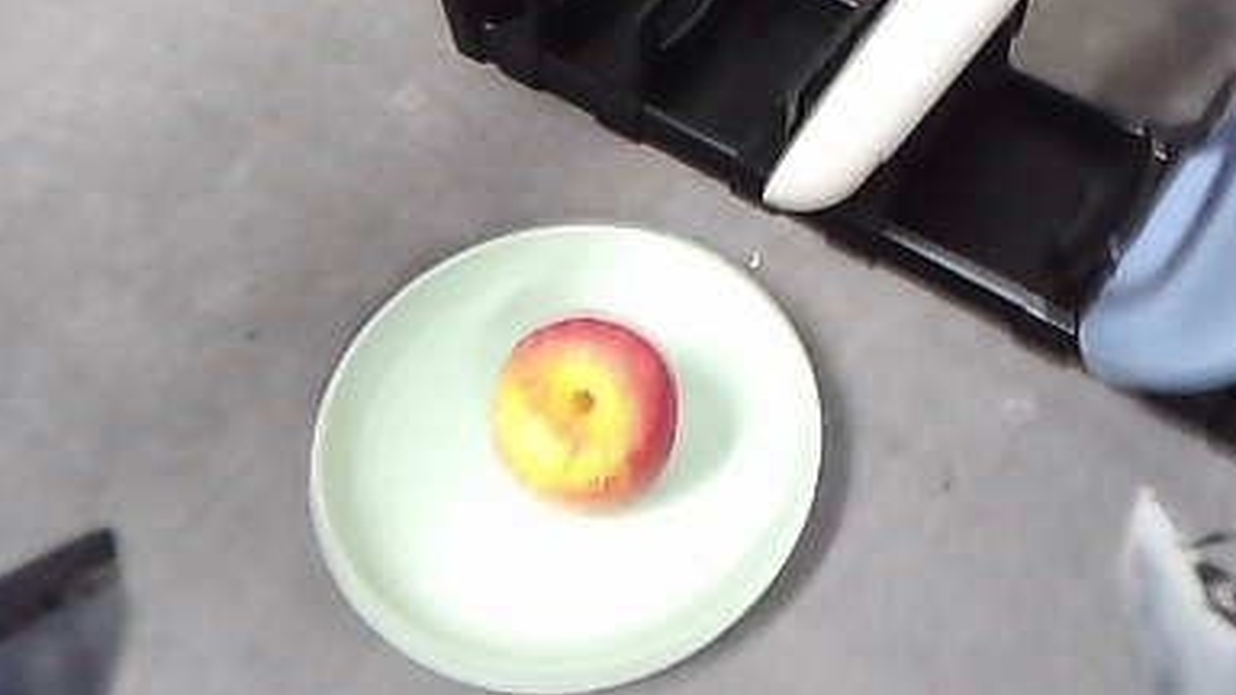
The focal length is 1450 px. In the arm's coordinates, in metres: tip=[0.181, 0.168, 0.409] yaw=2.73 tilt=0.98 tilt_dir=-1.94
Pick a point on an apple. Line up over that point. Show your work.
Apple: at (587, 410)
Where the gripper would land: below the picture
Gap right in the picture ≈ -0.036 m
Gap up in the picture ≈ 0.212 m
Picture right, in the arm's axes = (cos(yaw), sin(yaw)) = (cos(2.73), sin(2.73)) = (-0.916, 0.400)
Picture up, in the arm's axes = (-sin(yaw), cos(yaw)) = (-0.400, -0.916)
Move = gap right × picture right + gap up × picture up = -0.036 × (-0.916, 0.400) + 0.212 × (-0.400, -0.916) = (-0.052, -0.209) m
New position = tip + move = (0.181, 0.168) + (-0.052, -0.209) = (0.129, -0.041) m
Length of the move = √((-0.052)² + (-0.209)²) = 0.215 m
Already lined up (within 0.02 m)? 0.215 ≥ 0.02, so no
